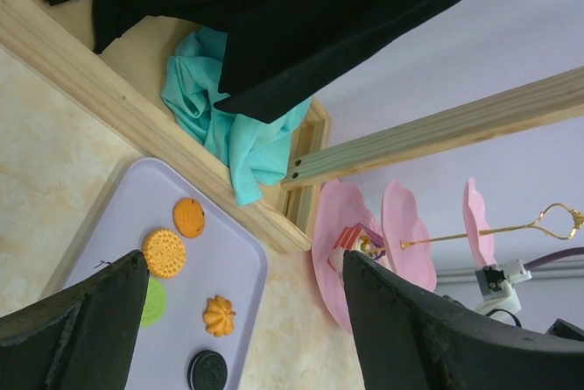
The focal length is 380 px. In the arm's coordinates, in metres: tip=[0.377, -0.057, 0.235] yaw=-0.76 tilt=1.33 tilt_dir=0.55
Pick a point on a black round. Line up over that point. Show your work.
Black round: at (208, 368)
Where the gripper would land: (38, 301)
Gap right in the image ≈ 0.170 m
Gap up in the image ≈ -0.052 m
Image right, in the arm's axes = (cos(yaw), sin(yaw)) = (cos(-0.76), sin(-0.76)) = (0.725, -0.689)
Image up, in the arm's axes = (-sin(yaw), cos(yaw)) = (0.689, 0.725)
Move = gap right * image right + gap up * image up = 0.170 * (0.725, -0.689) + (-0.052) * (0.689, 0.725) = (0.087, -0.155) m
New position = tip + move = (0.377, -0.057) + (0.087, -0.155) = (0.464, -0.212) m
Length of the move = sqrt(0.087^2 + (-0.155)^2) = 0.178 m
Lined up before moving (within 0.02 m)? 0.178 >= 0.02, so no
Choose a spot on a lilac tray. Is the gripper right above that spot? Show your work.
Lilac tray: at (223, 271)
Where the gripper would land: (38, 301)
Gap right in the image ≈ 0.193 m
Gap up in the image ≈ 0.051 m
Image right, in the arm's axes = (cos(yaw), sin(yaw)) = (cos(-0.76), sin(-0.76)) = (0.725, -0.689)
Image up, in the arm's axes = (-sin(yaw), cos(yaw)) = (0.689, 0.725)
Move = gap right * image right + gap up * image up = 0.193 * (0.725, -0.689) + 0.051 * (0.689, 0.725) = (0.175, -0.096) m
New position = tip + move = (0.377, -0.057) + (0.175, -0.096) = (0.552, -0.153) m
Length of the move = sqrt(0.175^2 + (-0.096)^2) = 0.200 m
Lined up (within 0.02 m)? 0.200 >= 0.02, so no
